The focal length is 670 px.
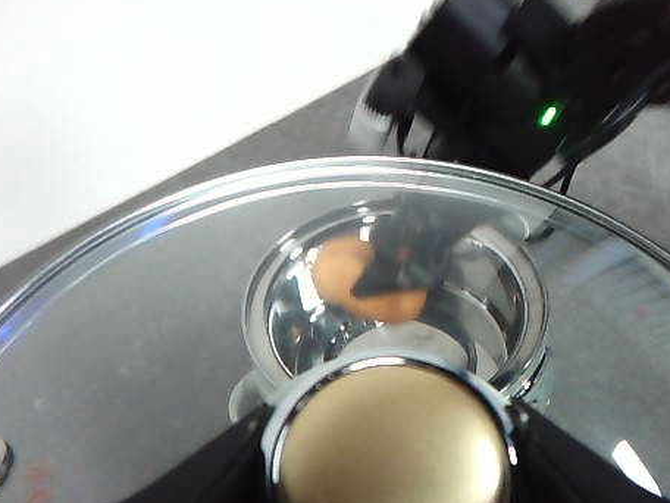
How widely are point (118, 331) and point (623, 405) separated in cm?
14.8

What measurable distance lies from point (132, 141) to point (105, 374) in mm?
658

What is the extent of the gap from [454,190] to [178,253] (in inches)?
3.46

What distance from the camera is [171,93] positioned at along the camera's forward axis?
80.1 cm

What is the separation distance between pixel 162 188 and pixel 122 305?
68.2cm

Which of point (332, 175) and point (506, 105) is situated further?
point (506, 105)

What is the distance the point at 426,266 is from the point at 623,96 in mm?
175

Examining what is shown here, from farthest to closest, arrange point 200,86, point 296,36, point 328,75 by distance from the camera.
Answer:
point 328,75, point 296,36, point 200,86

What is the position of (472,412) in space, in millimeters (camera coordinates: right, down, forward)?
(22, 26, 103)

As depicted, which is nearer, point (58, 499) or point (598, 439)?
point (58, 499)

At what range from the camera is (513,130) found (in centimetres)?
34.4

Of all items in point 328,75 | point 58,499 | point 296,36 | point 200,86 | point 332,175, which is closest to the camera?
point 58,499

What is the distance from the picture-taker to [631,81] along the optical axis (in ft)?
1.04

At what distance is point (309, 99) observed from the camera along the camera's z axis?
3.096ft

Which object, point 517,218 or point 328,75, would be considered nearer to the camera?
point 517,218

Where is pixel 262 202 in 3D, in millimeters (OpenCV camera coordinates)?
(-23, -15, 212)

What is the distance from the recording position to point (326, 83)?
951 millimetres

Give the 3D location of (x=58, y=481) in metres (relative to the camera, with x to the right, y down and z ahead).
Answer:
(-0.069, 0.058, 0.172)

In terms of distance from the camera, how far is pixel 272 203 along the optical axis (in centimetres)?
21.3

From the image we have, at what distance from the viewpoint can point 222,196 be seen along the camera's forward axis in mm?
210

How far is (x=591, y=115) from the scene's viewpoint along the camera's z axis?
1.093ft

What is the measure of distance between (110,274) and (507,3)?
9.04 inches

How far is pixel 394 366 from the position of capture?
0.11 meters
